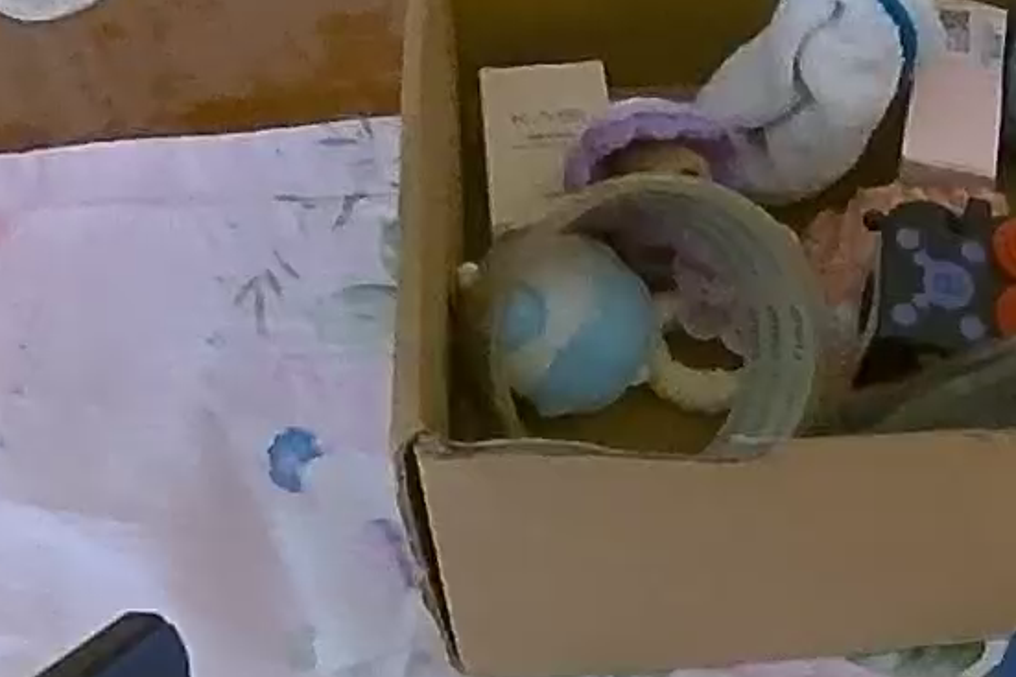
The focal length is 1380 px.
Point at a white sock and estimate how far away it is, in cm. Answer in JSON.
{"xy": [825, 72], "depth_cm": 37.0}
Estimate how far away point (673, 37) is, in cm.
44.8
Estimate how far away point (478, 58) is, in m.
0.446
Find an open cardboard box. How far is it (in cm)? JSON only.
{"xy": [980, 563], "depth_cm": 29.2}
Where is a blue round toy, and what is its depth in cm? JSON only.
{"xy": [565, 323], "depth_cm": 34.9}
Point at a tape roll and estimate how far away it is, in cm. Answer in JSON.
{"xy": [760, 338], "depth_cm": 34.8}
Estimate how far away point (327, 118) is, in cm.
46.5
